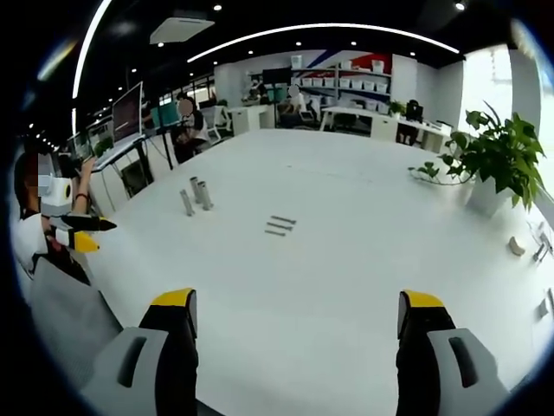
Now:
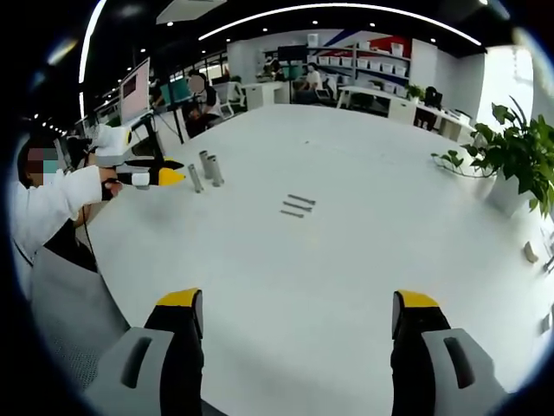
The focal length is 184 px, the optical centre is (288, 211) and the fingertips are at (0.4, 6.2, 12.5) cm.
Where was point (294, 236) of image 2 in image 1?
[278, 252]
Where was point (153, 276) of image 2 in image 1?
[150, 291]
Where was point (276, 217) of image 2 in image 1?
[261, 237]
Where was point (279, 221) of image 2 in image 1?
[263, 241]
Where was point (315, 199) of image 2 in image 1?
[296, 219]
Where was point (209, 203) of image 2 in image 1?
[198, 225]
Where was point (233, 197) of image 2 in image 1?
[221, 219]
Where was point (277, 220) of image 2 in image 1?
[261, 240]
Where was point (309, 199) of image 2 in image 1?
[290, 219]
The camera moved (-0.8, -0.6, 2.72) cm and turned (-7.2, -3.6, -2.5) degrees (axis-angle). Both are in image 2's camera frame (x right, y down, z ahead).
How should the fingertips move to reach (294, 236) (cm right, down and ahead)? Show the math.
Same point in image 1: (278, 252)
Lens distortion: small
Without the rotation = (278, 252) rotated by (7.2, 3.6, 2.5) degrees = (288, 228)
Shift in y = 228 - 236 = -8 px, too small to triangulate
Depth ≈ 26.3 cm
Right of the camera ≈ 1.0 cm
Down from the camera ≈ 3.5 cm
Offset = (right, down, depth) - fingertips = (1.0, 3.5, 26.3) - (0.4, 6.2, 12.5) = (0.6, -2.7, 13.8) cm
Between the fingers? no
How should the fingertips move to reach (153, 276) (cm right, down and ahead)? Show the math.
Same point in image 1: (150, 291)
Lens distortion: too large to triangulate
Depth ≈ 20.9 cm
Right of the camera ≈ -20.3 cm
Down from the camera ≈ 9.8 cm
Offset = (right, down, depth) - fingertips = (-20.3, 9.8, 20.9) - (0.4, 6.2, 12.5) = (-20.7, 3.6, 8.4) cm
Between the fingers? no
